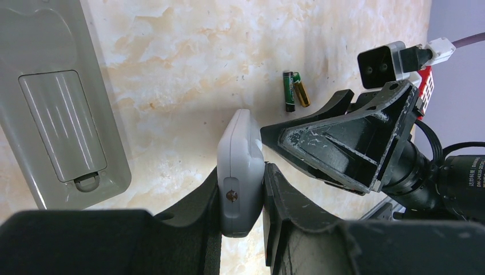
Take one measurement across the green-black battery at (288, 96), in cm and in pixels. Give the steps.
Real span ≈ 4.3 cm
Endpoints: (287, 71), (290, 111)
Apparent span = √((290 - 287)² + (111 - 71)²) = 40 px
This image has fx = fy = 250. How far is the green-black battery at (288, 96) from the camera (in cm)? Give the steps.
Distance from the camera = focal length · real span / apparent span = 250 · 4.3 / 40 = 26.9 cm
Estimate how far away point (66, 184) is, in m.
0.131
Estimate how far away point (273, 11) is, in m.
0.241
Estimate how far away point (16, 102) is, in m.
0.114
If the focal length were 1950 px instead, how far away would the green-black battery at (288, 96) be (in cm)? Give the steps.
Distance from the camera = focal length · real span / apparent span = 1950 · 4.3 / 40 = 209.6 cm
